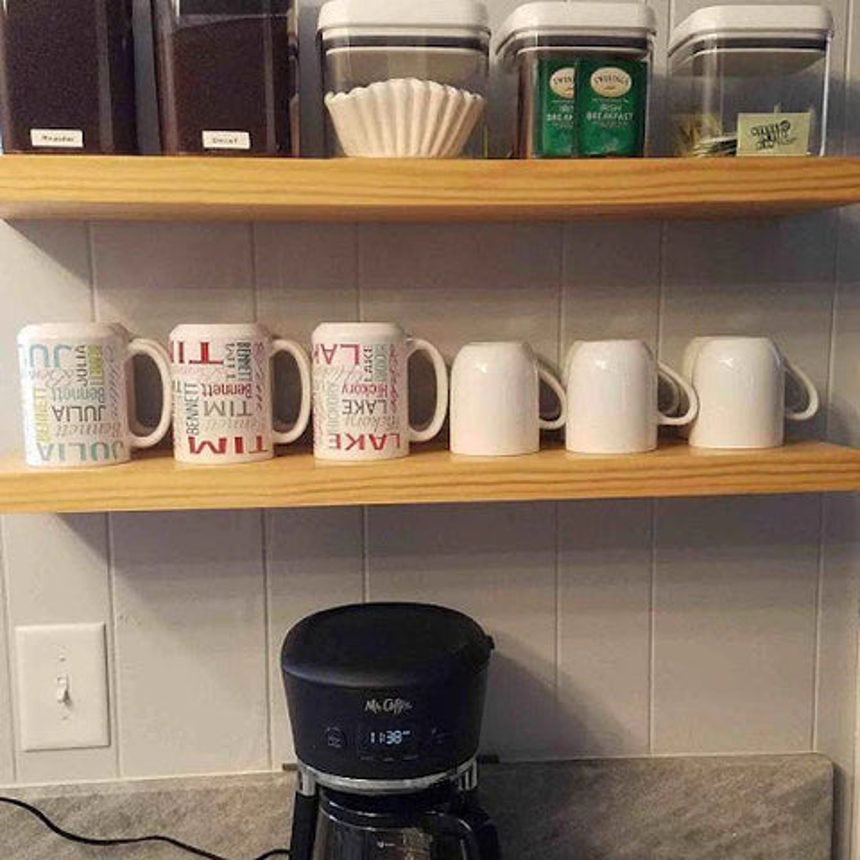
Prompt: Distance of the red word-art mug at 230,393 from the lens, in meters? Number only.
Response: 1.143

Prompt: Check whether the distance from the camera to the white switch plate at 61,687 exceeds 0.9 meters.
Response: Yep.

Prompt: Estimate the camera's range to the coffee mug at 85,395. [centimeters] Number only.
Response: 112.5

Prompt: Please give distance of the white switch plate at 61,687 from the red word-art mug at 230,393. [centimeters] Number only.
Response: 35.7

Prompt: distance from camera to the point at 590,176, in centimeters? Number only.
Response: 110.6

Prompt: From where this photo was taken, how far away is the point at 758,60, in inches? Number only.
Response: 45.8

